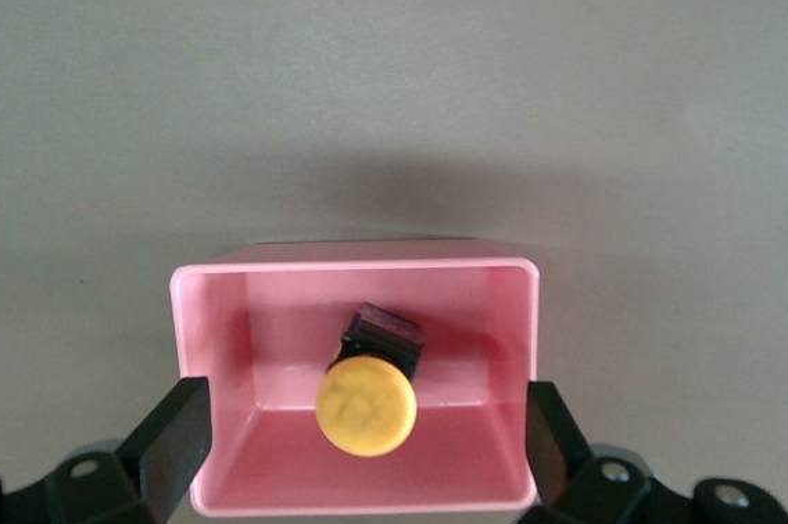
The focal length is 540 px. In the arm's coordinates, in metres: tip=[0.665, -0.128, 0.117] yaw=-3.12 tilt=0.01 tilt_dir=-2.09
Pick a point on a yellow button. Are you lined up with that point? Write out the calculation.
Yellow button: pixel (366, 404)
Spot straight below the gripper: (384, 289)
Offset right in the picture ≈ -0.004 m
Offset up in the picture ≈ -0.023 m
Picture right, in the arm's axes = (cos(yaw), sin(yaw)) = (cos(-3.12), sin(-3.12)) = (-1.000, -0.022)
Picture up, in the arm's axes = (-sin(yaw), cos(yaw)) = (0.022, -1.000)
Move = offset right × picture right + offset up × picture up = -0.004 × (-1.000, -0.022) + (-0.023) × (0.022, -1.000) = (0.003, 0.023) m
Goal = tip + move = (0.665, -0.128) + (0.003, 0.023) = (0.668, -0.105) m
Distance to move = √(0.003² + 0.023²) = 0.023 m
Lined up (within 0.02 m)? 0.023 ≥ 0.02, so no
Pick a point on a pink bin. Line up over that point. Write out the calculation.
Pink bin: pixel (264, 311)
Spot straight below the gripper: (384, 289)
Offset right in the picture ≈ -0.063 m
Offset up in the picture ≈ -0.012 m
Picture right, in the arm's axes = (cos(yaw), sin(yaw)) = (cos(-3.12), sin(-3.12)) = (-1.000, -0.022)
Picture up, in the arm's axes = (-sin(yaw), cos(yaw)) = (0.022, -1.000)
Move = offset right × picture right + offset up × picture up = -0.063 × (-1.000, -0.022) + (-0.012) × (0.022, -1.000) = (0.063, 0.013) m
Goal = tip + move = (0.665, -0.128) + (0.063, 0.013) = (0.728, -0.115) m
Distance to move = √(0.063² + 0.013²) = 0.064 m
Lined up already (within 0.02 m)? 0.064 ≥ 0.02, so no
